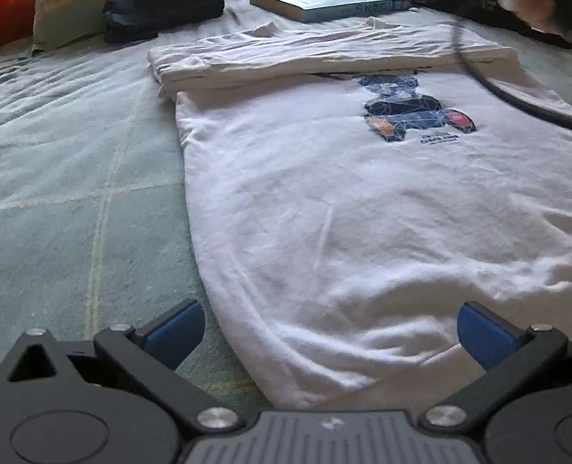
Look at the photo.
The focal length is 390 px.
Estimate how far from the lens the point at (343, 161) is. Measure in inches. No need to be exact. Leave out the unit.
10

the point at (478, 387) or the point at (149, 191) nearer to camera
point at (478, 387)

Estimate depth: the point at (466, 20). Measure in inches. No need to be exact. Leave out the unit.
26

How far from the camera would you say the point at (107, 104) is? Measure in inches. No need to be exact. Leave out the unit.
14

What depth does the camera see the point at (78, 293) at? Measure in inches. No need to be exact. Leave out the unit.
7

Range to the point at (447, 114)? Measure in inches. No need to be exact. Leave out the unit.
13

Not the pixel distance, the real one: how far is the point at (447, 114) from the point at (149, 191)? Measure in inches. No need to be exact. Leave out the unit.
10

